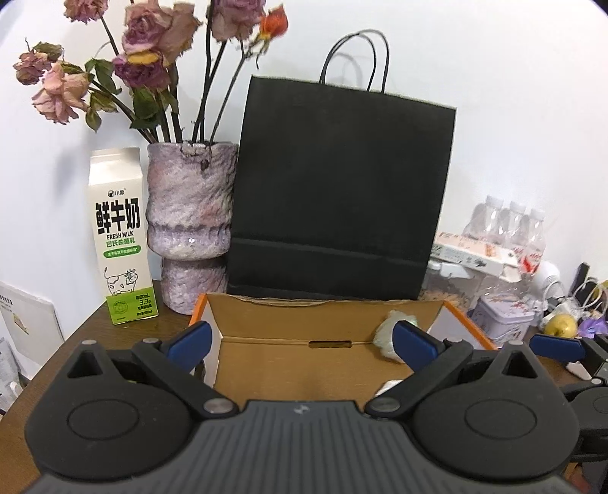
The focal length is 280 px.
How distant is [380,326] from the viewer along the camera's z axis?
1.144ft

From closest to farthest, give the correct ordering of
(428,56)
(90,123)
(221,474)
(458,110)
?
1. (221,474)
2. (90,123)
3. (428,56)
4. (458,110)

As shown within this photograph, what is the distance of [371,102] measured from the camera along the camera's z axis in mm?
291

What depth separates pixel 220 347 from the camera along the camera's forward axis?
0.327 metres

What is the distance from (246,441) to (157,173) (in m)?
0.337

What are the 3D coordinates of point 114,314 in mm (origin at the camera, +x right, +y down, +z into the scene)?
(-263, 86, 327)

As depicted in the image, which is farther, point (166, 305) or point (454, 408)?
point (166, 305)

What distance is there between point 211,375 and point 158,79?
31.4cm

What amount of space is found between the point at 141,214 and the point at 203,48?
0.288 metres

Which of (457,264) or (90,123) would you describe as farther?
(457,264)

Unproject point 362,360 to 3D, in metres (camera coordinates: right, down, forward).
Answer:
(0.077, 0.138, 0.344)

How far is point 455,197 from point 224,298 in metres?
0.401

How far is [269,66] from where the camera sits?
0.366 meters

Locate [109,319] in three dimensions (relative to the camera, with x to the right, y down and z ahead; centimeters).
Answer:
(-28.4, 9.7, 34.0)

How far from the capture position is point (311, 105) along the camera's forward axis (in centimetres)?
29.7

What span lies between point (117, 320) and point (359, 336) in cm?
34.1

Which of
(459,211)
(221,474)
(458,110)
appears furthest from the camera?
(459,211)

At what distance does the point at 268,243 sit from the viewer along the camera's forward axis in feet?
1.143

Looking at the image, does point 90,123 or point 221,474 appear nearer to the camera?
point 221,474

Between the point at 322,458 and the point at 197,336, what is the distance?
0.091 metres

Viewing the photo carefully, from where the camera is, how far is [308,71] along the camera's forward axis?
370mm

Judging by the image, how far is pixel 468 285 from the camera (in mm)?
375

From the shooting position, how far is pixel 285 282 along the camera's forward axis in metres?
0.364
